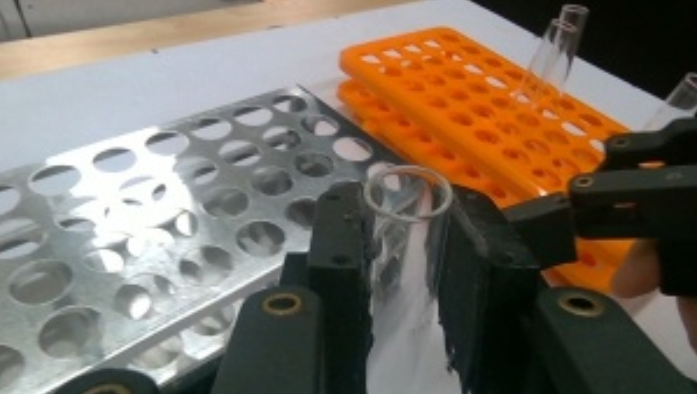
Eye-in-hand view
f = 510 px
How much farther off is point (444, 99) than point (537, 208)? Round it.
19 cm

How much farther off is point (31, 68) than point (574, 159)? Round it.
11 cm

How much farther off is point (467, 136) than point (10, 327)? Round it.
16 cm

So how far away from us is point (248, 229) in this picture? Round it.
19 cm

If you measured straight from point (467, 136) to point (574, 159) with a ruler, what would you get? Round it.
7 cm

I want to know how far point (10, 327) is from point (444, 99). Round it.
28 cm

